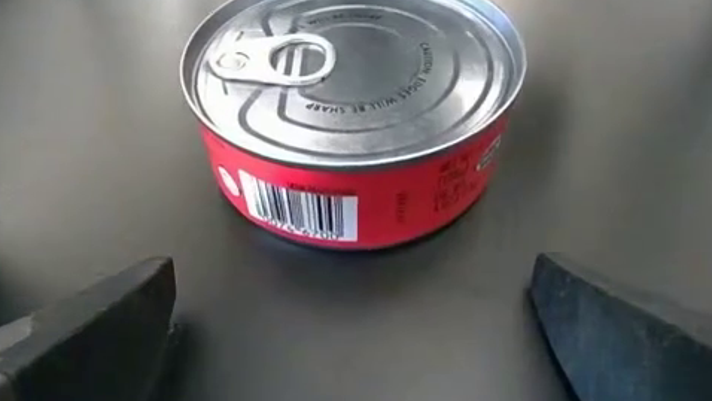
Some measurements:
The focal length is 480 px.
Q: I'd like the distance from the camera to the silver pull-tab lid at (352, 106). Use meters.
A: 0.111 meters
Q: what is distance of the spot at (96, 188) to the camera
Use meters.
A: 0.134 meters
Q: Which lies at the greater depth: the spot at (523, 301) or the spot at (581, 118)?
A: the spot at (581, 118)
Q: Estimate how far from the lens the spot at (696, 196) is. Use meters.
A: 0.134 meters
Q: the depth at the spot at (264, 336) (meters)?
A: 0.108 meters
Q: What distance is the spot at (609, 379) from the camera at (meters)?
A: 0.088 meters
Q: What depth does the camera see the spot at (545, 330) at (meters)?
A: 0.107 meters
